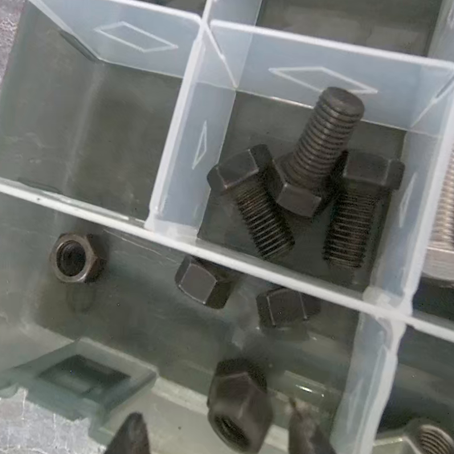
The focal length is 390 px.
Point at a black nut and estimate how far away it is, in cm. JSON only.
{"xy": [242, 415], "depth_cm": 13.5}
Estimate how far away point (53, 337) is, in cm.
18.1
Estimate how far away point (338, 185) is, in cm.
14.2
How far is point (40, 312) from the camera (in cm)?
18.3
